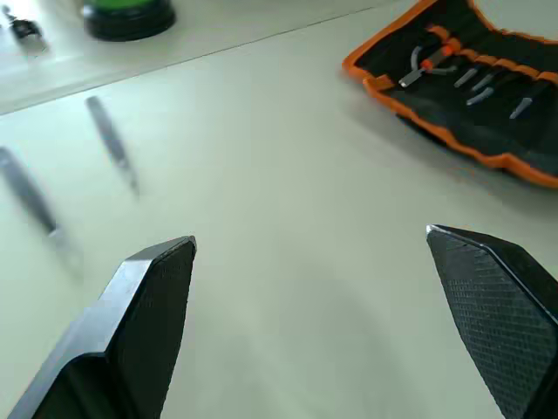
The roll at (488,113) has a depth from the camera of 22.3 centimeters.
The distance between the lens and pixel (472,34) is 28.1 centimeters.
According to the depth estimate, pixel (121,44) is 29.0 centimeters from the camera.
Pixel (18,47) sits 28.6 centimeters from the camera.
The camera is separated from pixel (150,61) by 27.1 centimeters.
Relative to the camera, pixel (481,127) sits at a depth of 21.1 centimeters.
